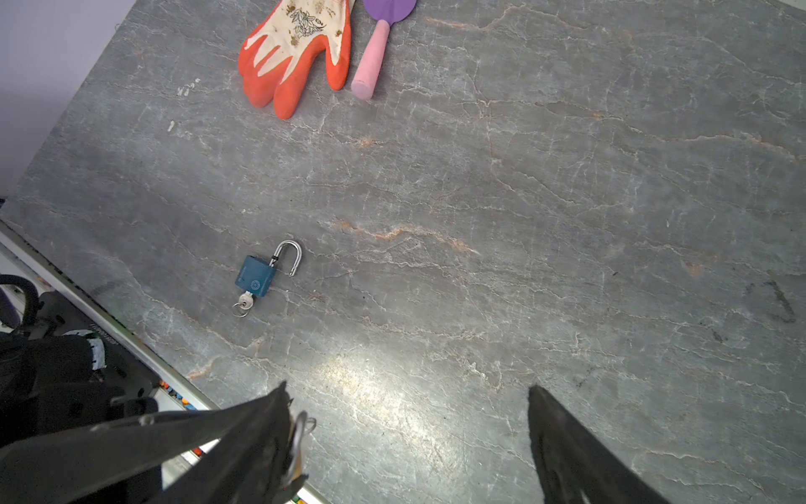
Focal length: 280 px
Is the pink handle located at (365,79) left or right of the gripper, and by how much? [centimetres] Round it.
4 centimetres to the left
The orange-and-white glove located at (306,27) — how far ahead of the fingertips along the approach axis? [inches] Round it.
15 inches
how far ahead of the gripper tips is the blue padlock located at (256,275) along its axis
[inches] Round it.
9 inches
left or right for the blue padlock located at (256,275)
left
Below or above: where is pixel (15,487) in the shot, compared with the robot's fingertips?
below
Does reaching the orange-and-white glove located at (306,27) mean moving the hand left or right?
left
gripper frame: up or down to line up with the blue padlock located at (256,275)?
down
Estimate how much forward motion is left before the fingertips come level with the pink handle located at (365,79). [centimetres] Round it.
30 centimetres
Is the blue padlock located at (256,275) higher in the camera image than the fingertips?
yes
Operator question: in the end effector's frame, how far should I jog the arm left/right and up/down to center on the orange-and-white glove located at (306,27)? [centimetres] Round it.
12 centimetres to the left, then 15 centimetres up
